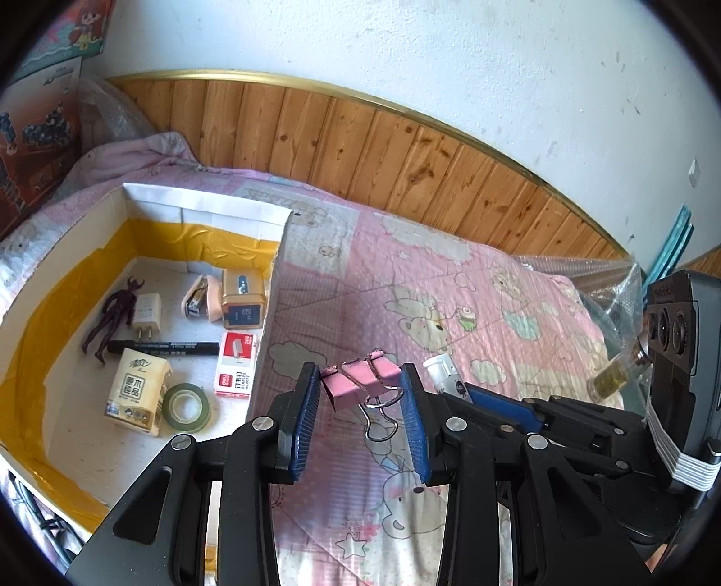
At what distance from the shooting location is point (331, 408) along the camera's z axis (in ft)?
0.868

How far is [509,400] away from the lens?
0.135 m

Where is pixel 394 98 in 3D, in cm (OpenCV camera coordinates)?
(7.2, -38.7, 43.1)

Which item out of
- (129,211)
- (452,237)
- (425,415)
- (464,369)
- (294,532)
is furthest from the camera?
(452,237)

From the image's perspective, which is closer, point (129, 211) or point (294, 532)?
point (294, 532)

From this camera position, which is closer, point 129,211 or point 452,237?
point 129,211

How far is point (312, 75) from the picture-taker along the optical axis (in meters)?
0.401

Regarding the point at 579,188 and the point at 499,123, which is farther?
the point at 579,188

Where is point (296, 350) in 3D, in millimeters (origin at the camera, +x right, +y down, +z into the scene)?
(-67, 57, 299)

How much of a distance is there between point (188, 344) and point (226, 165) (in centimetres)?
46.3

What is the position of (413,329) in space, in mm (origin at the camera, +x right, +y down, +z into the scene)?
(77, 42, 374)

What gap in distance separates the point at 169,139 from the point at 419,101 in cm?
54.1

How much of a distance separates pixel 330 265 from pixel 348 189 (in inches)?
9.75

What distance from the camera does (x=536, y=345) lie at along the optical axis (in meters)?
0.441

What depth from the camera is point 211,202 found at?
0.249 meters

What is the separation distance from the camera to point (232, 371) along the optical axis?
24.1cm

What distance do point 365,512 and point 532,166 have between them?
2.300 ft

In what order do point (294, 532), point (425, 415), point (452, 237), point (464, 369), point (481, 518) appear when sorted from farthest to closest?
point (452, 237) → point (464, 369) → point (294, 532) → point (425, 415) → point (481, 518)

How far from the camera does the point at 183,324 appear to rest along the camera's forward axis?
0.269 m

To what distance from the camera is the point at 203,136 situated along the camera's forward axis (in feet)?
1.546

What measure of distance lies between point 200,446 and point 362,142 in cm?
56.3

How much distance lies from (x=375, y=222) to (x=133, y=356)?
18.57 inches

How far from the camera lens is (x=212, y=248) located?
291 millimetres
